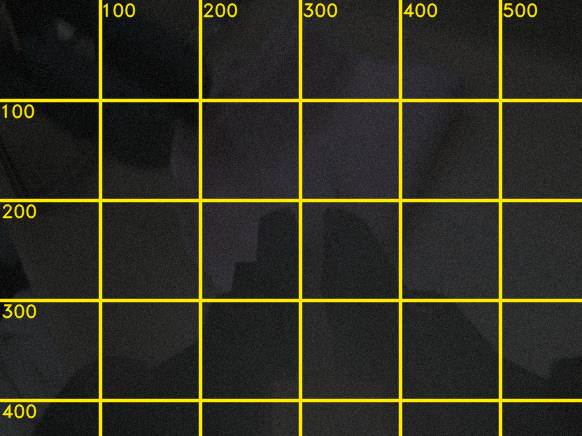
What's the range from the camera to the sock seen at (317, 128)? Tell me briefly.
Roughly 13.8 centimeters.
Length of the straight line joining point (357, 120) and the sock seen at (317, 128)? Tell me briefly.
1.7 centimeters or so.
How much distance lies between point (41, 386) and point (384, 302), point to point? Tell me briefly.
About 28.4 centimeters apart.
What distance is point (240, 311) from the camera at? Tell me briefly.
Roughly 6.5 centimeters.
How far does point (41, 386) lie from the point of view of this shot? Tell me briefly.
Maybe 26.1 centimeters.
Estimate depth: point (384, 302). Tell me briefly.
Around 7.3 centimeters.
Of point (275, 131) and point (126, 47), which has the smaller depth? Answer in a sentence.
Point (126, 47) is the nearer one.
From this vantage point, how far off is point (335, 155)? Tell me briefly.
Somewhere near 12.1 centimeters.
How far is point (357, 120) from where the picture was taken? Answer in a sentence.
That's 12.6 centimeters.
